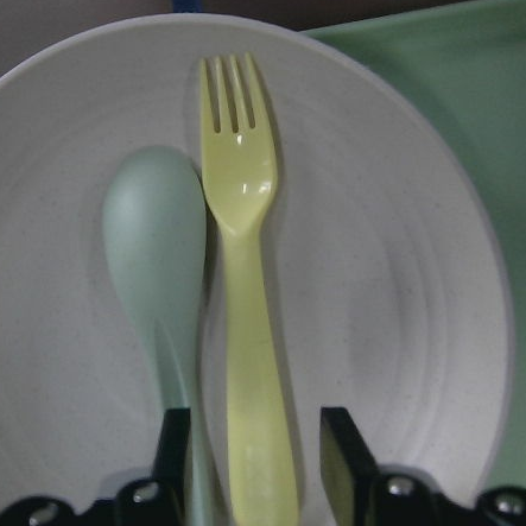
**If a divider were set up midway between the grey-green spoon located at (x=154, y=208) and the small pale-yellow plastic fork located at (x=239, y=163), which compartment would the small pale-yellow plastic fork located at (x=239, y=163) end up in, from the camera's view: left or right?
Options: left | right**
right

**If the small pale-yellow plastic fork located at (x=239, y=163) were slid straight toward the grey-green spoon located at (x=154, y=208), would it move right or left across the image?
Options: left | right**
left

